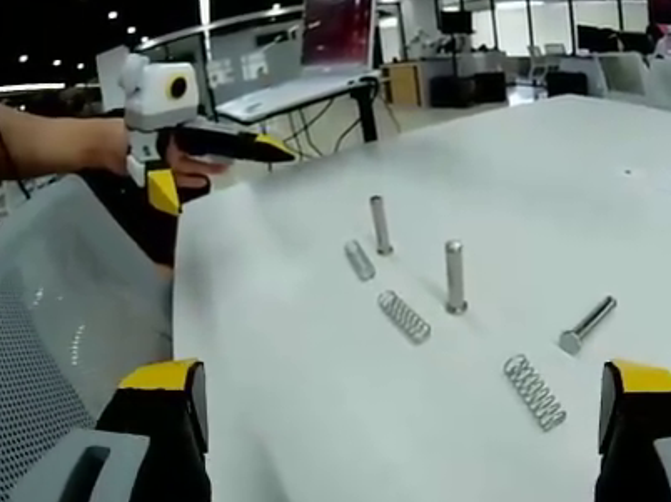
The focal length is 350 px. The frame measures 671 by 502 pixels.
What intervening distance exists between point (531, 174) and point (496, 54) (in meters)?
5.67

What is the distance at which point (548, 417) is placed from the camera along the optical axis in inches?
6.21

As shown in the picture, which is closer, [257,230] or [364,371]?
[364,371]

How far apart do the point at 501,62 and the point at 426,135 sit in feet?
17.82

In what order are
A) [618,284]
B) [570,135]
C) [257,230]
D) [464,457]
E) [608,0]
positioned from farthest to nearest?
1. [608,0]
2. [570,135]
3. [257,230]
4. [618,284]
5. [464,457]

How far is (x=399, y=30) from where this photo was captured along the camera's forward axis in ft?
16.52

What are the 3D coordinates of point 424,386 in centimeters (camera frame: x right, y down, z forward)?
(5.3, 8.6, 20.6)

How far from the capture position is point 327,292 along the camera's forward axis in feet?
1.04

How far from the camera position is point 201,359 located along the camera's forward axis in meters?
0.27

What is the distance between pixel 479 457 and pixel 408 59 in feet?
19.45

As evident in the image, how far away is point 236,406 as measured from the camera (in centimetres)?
22.3

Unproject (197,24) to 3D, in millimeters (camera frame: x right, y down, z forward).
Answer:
(-2517, -3701, 4802)

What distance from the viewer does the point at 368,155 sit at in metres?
0.66

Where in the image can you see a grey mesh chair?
(12, 339)

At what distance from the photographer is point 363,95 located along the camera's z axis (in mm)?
785

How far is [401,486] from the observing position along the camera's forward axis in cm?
15.3

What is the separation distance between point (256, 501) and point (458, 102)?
18.292ft

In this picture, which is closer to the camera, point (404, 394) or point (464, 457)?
point (464, 457)
